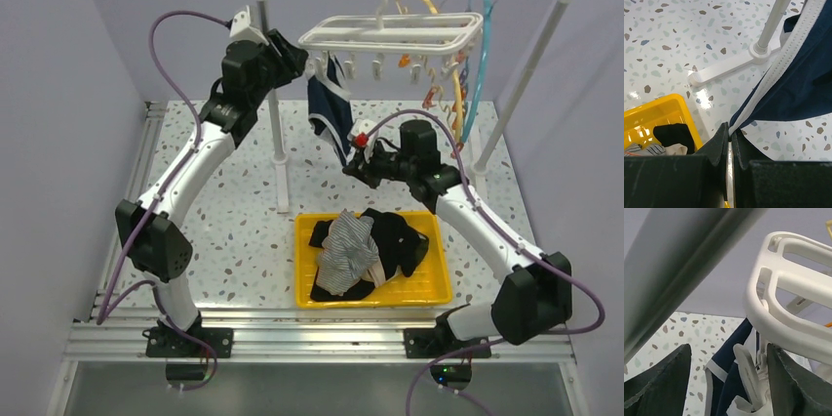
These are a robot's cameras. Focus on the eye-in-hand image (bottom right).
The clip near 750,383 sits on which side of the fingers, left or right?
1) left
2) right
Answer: 2) right
